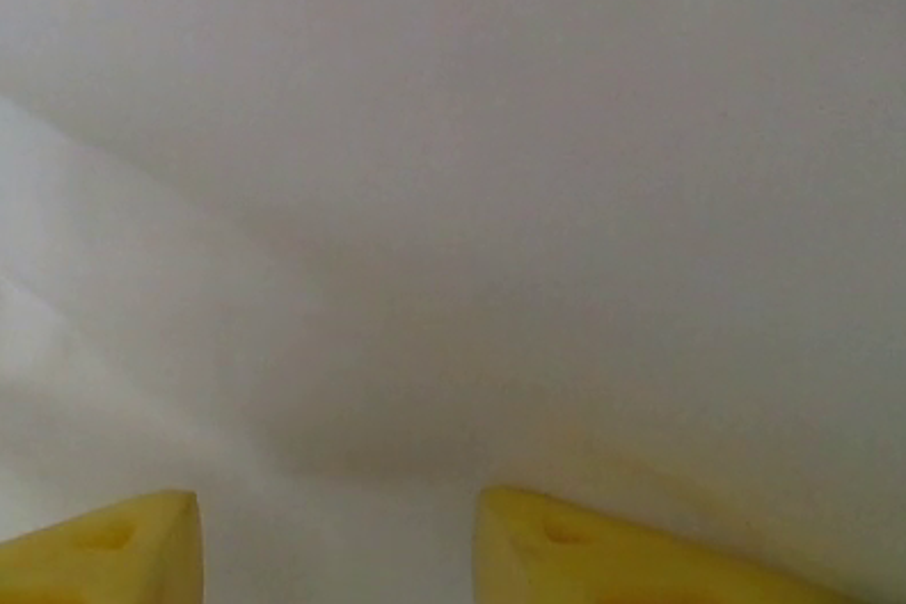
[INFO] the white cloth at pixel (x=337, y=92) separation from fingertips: 0.048 m.
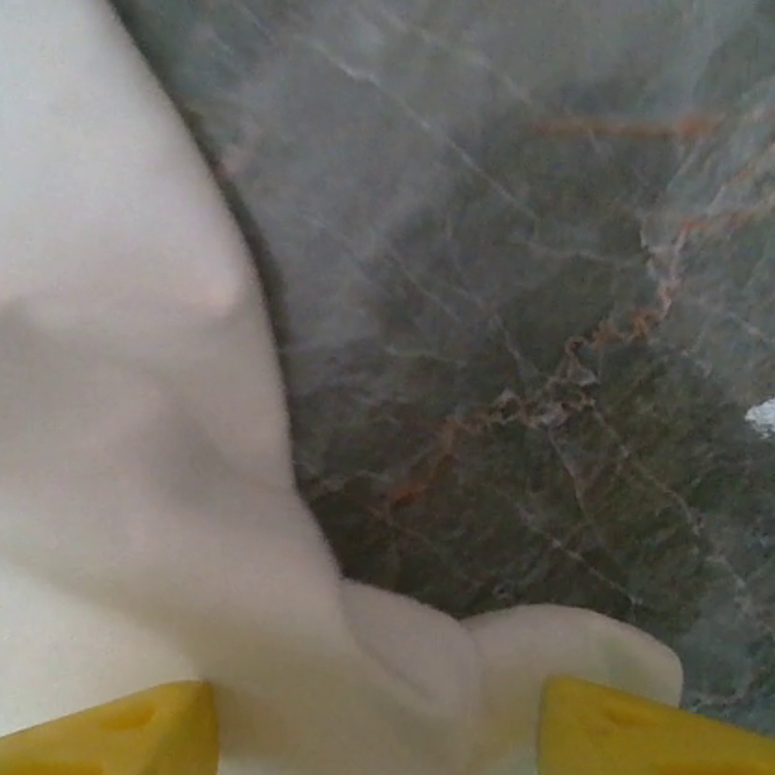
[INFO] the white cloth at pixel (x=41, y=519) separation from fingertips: 0.053 m.
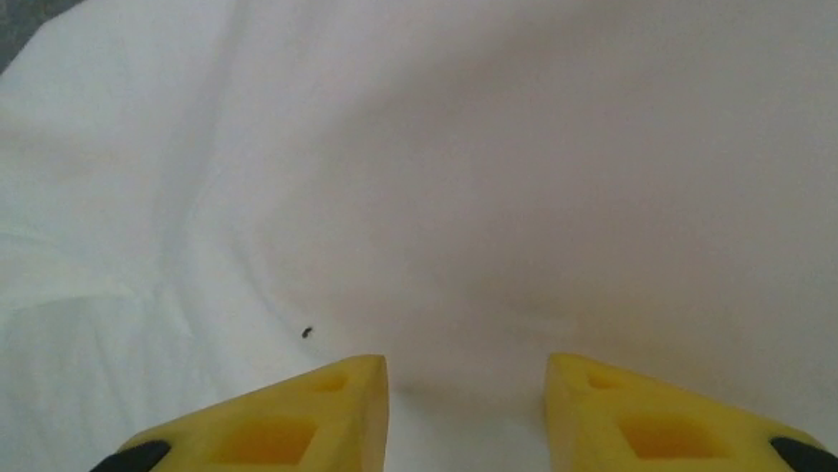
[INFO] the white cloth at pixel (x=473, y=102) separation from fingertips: 0.057 m.
